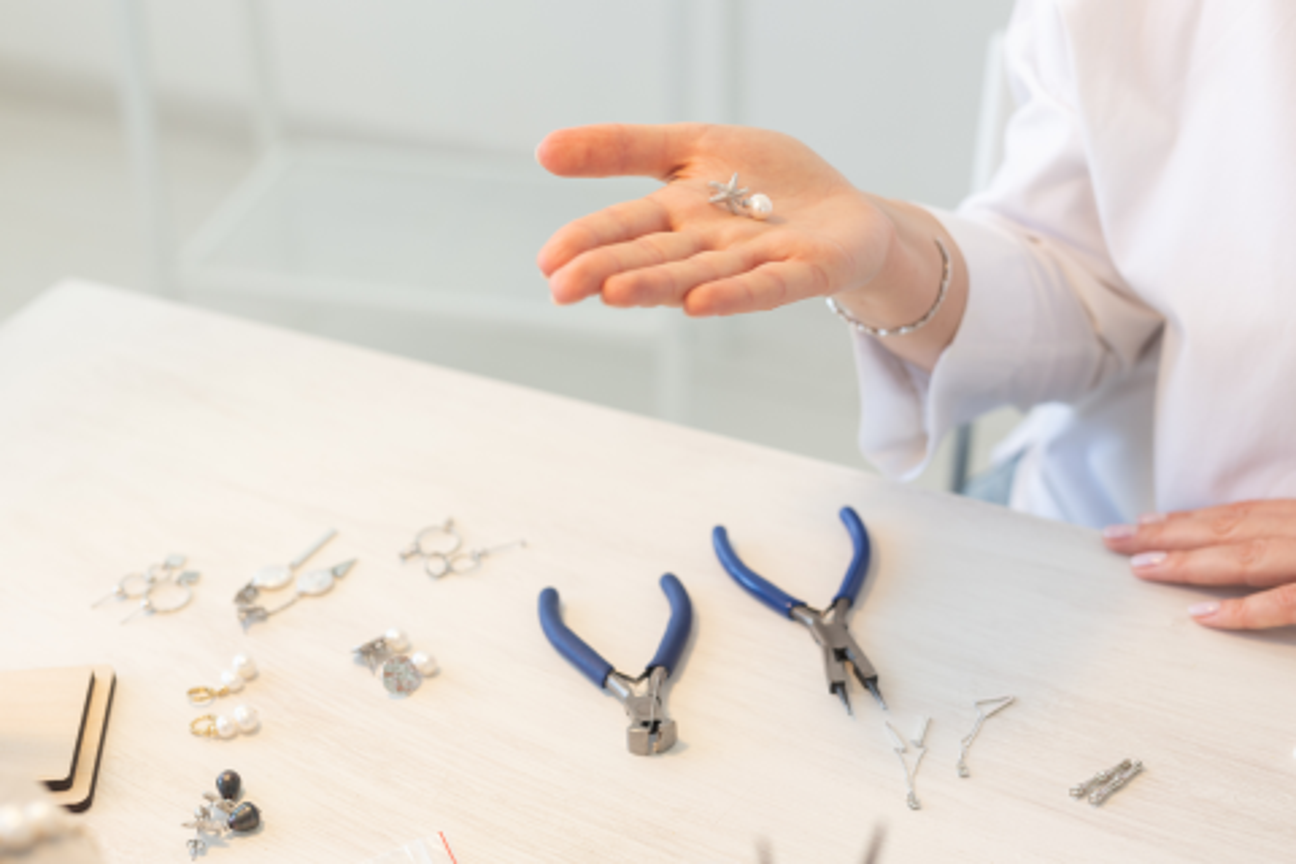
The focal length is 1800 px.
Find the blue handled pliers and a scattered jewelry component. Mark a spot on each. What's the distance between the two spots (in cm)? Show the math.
Blue handled pliers: at (819, 619), depth ≈ 83.1 cm
Scattered jewelry component: at (301, 589), depth ≈ 86.3 cm
Gap in the image plane ≈ 24.6 cm
Depth gap = 86.3 − 83.1 = 3.2 cm
Total distance = √(gap in the image plane² + depth gap²) = √(24.6² + 3.2²) = 24.8 cm
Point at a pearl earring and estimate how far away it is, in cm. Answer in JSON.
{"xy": [398, 662], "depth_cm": 81.7}
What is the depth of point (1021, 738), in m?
0.783
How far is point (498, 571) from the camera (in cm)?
88.1
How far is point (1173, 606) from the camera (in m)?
0.854
